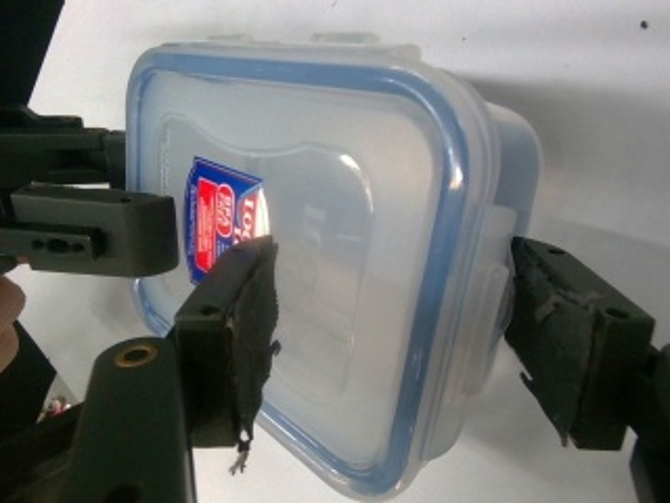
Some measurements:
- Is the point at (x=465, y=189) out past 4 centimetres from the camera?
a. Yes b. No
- a.
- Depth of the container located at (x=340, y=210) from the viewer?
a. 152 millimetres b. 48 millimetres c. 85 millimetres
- c.
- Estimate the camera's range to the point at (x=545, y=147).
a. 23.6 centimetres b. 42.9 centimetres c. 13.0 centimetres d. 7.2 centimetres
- c.
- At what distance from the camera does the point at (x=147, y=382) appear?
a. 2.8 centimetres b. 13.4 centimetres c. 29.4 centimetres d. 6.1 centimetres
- d.
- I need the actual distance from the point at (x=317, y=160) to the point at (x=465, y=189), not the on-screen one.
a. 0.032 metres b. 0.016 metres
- a.
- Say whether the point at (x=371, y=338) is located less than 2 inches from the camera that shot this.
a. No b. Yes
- a.
